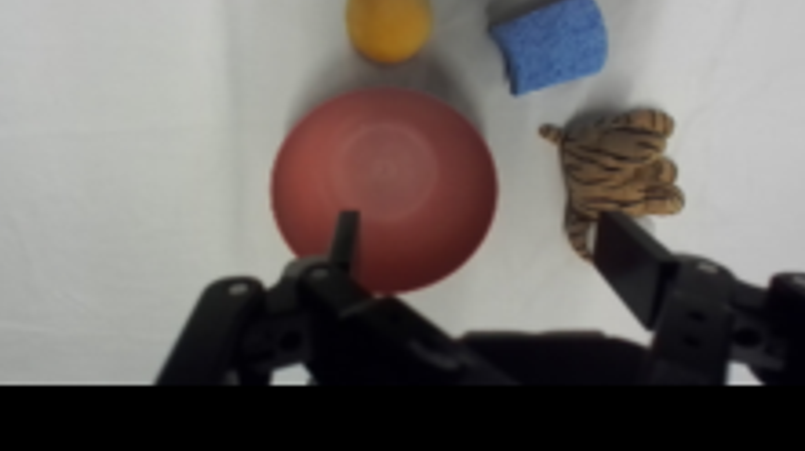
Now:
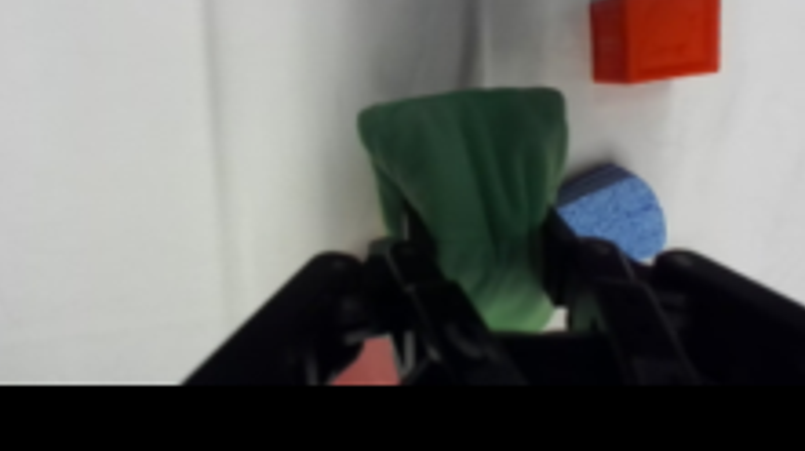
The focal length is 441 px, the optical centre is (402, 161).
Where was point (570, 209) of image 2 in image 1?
[521, 21]
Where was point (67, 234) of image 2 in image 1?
[47, 31]
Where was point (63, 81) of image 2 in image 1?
out of view
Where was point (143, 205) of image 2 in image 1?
[121, 5]
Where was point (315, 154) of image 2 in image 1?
out of view
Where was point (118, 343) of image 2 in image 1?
[100, 143]
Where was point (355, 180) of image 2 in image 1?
out of view
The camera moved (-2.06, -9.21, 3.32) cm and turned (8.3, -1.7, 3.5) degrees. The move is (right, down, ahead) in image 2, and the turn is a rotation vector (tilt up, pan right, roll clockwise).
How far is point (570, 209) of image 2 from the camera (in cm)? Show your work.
Same point in image 1: (521, 21)
Lens distortion: small
With the camera's turn undone = (521, 21) rotated by (-8.3, 1.7, -3.5) degrees = (524, 81)
Parallax in y = 81 - 209 = -128 px
Pixels from centre = 81 - 161 = -80 px
Depth = (focal length × move down - pixels from centre × move ahead) / parallax = (441 × (-9.21) - (-80) × 3.32) / (-128) = (-4061.61 - (-265.6)) / (-128) = -3796.01 / (-128) = 29.7 cm
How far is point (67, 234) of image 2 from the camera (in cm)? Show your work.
Same point in image 1: (47, 31)
Lens distortion: small
With the camera's turn undone = (47, 31) rotated by (-8.3, 1.7, -3.5) degrees = (72, 120)
Parallax in y = 120 - 234 = -114 px
Pixels from centre = 120 - 161 = -41 px
Depth = (focal length × move down - pixels from centre × move ahead) / parallax = (441 × (-9.21) - (-41) × 3.32) / (-114) = (-4061.61 - (-136.12)) / (-114) = -3925.49 / (-114) = 34.4 cm
